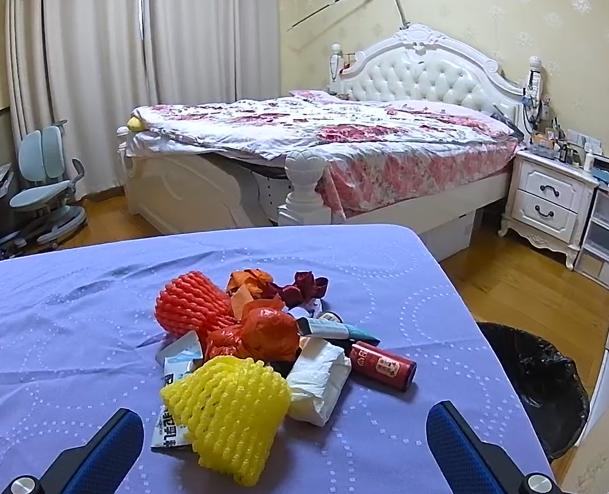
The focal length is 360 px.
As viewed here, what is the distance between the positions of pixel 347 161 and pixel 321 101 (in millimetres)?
1830

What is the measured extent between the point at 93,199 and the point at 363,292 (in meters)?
2.918

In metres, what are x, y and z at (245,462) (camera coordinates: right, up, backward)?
(-0.031, -0.115, -0.164)

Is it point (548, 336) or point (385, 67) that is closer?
point (548, 336)

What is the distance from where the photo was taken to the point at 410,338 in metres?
0.299

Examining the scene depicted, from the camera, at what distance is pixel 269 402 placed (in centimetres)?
18.6

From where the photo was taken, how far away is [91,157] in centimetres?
245.6

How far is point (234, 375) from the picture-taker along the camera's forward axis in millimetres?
188

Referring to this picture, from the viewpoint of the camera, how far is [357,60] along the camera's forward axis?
111.82 inches

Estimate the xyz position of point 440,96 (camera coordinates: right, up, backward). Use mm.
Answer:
(998, 1140, -2343)

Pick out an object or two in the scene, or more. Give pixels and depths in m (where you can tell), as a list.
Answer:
- bin [537, 385]: 0.458 m
- red can [383, 365]: 0.247 m
- desk chair [46, 199]: 1.800 m
- white wad [319, 382]: 0.216 m
- nightstand [549, 202]: 1.672 m
- orange foam net [191, 307]

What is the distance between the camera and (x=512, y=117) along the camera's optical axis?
1.970 metres

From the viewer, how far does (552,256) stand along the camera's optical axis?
178.4cm

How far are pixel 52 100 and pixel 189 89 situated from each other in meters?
1.172

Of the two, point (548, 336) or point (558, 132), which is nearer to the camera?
point (548, 336)

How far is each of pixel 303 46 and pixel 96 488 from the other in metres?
3.846

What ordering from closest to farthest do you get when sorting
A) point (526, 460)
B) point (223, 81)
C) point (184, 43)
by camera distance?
point (526, 460), point (184, 43), point (223, 81)

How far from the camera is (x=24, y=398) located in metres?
0.221
